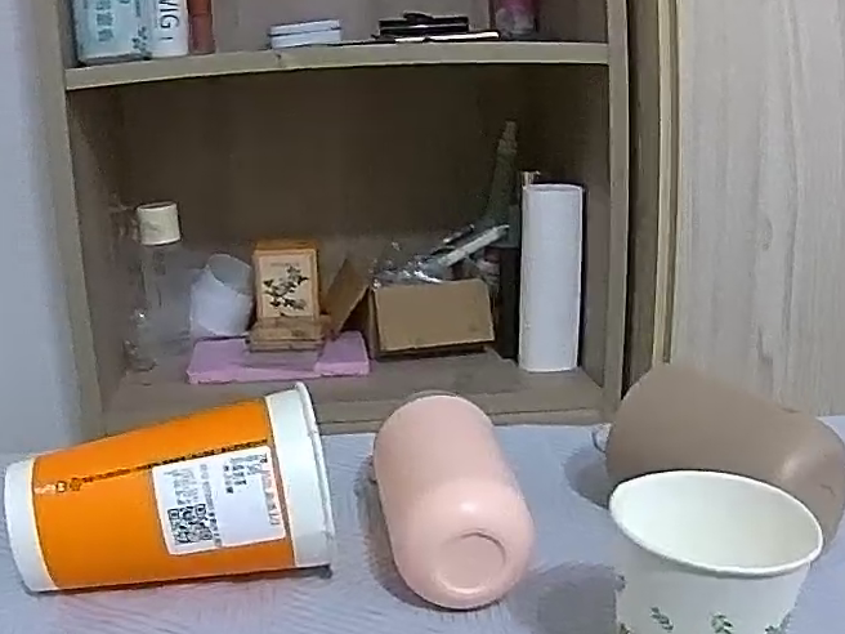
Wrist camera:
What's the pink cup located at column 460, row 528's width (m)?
0.057 meters.
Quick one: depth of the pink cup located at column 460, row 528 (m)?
0.381 meters.
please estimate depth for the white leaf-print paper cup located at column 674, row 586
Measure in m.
0.285 meters.
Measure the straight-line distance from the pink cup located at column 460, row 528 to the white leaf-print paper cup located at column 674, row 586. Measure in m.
0.110 meters.
